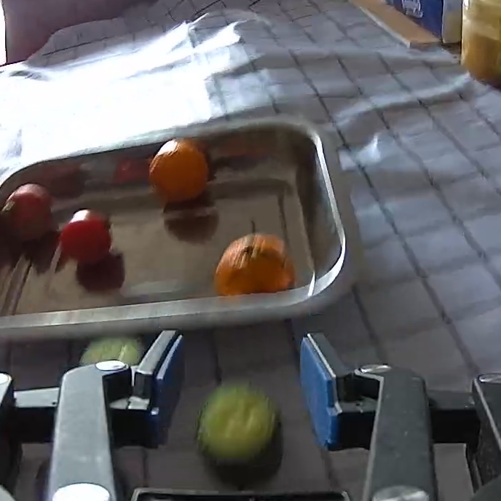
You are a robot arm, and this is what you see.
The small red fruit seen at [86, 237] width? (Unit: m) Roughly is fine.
About 0.03 meters.

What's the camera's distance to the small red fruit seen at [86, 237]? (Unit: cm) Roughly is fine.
About 33 centimeters.

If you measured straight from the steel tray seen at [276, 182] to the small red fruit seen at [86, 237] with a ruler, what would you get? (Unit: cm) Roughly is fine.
About 13 centimeters.

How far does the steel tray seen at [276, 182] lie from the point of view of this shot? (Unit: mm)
About 373 millimeters.

